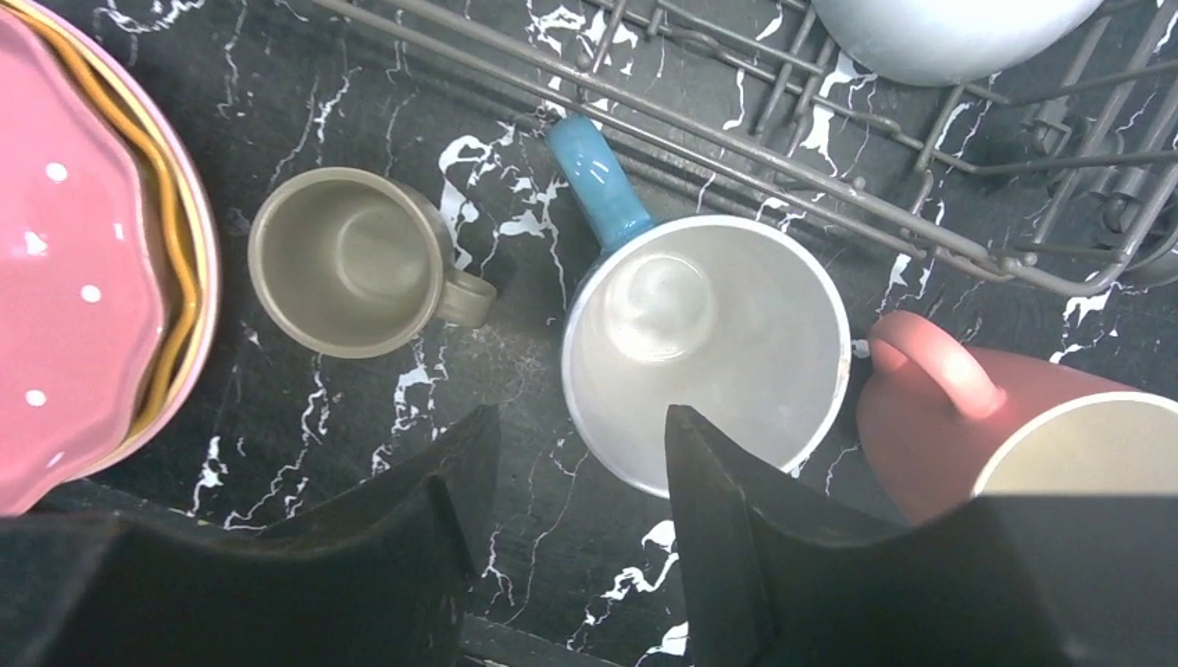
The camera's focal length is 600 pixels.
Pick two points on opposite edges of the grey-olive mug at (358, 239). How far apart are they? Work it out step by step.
Actual span ≈ 6.5 cm
Edge pixels: (336, 166), (393, 351)
Apparent span = √((393 - 336)² + (351 - 166)²) = 194 px
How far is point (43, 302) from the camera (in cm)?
21.5
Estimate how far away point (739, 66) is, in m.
0.246
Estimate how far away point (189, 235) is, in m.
0.226
